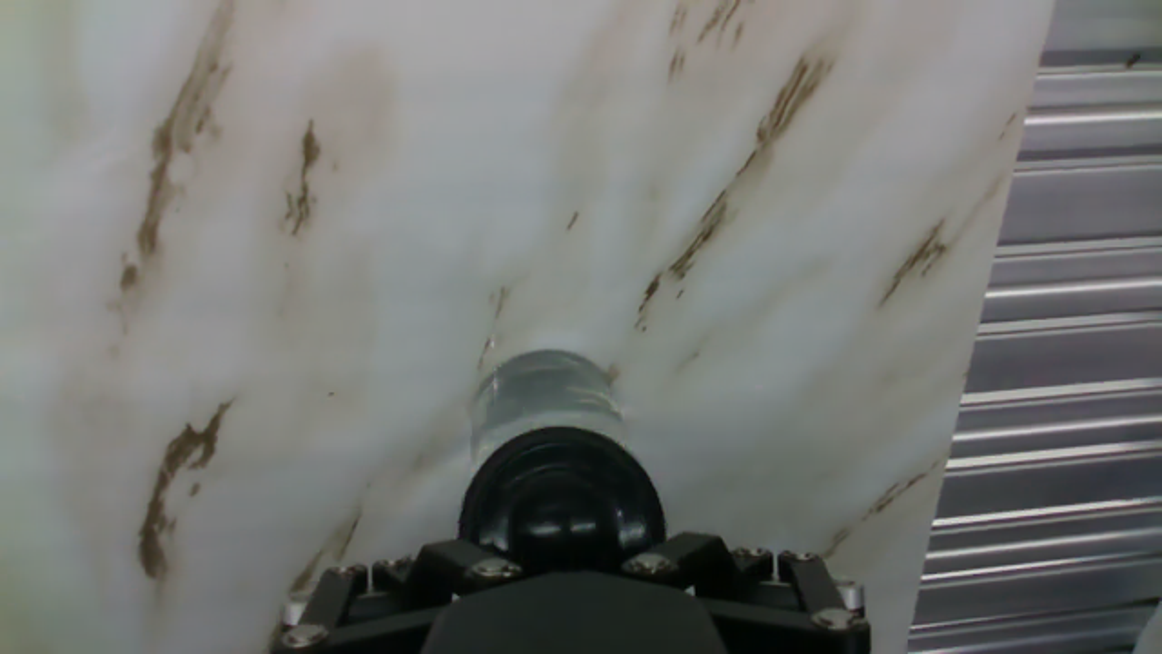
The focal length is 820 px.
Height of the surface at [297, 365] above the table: 0.0 centimetres
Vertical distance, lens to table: 30.4 centimetres
